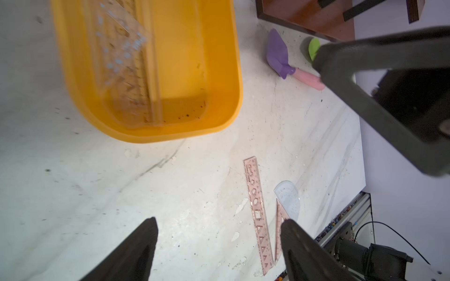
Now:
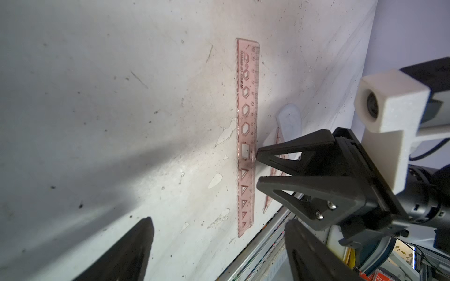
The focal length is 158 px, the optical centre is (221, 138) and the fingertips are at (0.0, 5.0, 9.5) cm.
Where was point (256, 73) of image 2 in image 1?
[257, 171]
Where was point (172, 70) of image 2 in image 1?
[213, 183]
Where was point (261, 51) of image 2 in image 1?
[257, 159]
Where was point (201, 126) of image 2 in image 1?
[226, 205]
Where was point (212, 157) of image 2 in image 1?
[232, 222]
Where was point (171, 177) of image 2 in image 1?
[212, 233]
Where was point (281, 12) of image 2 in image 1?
[267, 137]
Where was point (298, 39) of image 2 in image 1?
[282, 144]
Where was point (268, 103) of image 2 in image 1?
[265, 185]
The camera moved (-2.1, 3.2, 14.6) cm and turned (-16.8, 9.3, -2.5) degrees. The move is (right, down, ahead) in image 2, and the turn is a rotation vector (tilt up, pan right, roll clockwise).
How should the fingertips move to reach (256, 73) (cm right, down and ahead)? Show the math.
Match in image 1: (257, 171)
Lens distortion: small, but non-square pixels can throw off triangulation
Depth by eye: about 16.0 cm
Right of the camera: about 3.6 cm
Down from the camera: about -6.1 cm
From the fingertips = (right, down, depth) - fingertips = (3.6, -6.1, 16.0) - (0.0, 5.0, 9.5) = (3.6, -11.1, 6.5) cm
Between the fingers? no
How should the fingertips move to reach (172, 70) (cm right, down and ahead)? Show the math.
Match in image 1: (213, 183)
Lens distortion: small, but non-square pixels can throw off triangulation
Depth by eye: about 10.4 cm
Right of the camera: about -3.2 cm
Down from the camera: about -4.2 cm
From the fingertips = (right, down, depth) - fingertips = (-3.2, -4.2, 10.4) - (0.0, 5.0, 9.5) = (-3.2, -9.2, 0.9) cm
Between the fingers? no
